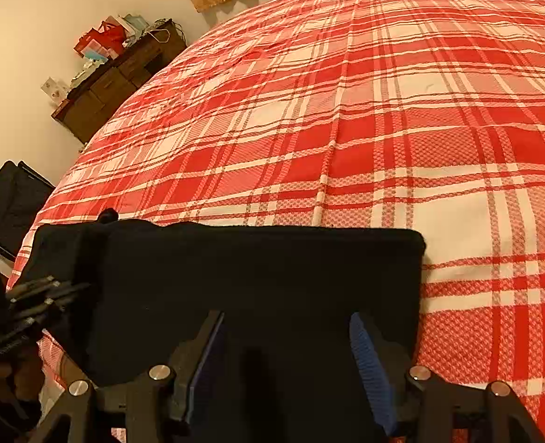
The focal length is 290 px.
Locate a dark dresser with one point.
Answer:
[120, 78]

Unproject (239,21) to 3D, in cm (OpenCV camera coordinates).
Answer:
(-13.9, -80.1, 94.3)

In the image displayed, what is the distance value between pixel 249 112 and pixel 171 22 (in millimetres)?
2567

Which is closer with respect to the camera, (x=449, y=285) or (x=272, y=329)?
(x=449, y=285)

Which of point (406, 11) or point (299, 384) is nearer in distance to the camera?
point (299, 384)

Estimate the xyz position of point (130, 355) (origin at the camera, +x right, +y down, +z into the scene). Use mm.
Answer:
(-99, 89, 165)

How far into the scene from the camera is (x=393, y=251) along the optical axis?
0.127 m

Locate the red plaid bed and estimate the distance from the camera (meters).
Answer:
[425,116], 0.186 meters

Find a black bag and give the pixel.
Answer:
(12,200)

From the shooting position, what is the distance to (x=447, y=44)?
246 mm

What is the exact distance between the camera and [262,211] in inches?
7.88

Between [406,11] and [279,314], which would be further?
[406,11]

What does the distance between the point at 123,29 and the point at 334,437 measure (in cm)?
293.6

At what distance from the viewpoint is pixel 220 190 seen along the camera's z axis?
243 millimetres

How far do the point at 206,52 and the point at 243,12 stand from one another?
2.224ft

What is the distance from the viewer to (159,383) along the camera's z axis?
67 mm

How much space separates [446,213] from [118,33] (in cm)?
284.3

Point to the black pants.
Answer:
(256,285)

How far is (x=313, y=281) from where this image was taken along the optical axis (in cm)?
13.6

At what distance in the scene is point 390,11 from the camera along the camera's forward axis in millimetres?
385

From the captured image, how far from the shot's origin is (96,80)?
5.010 feet
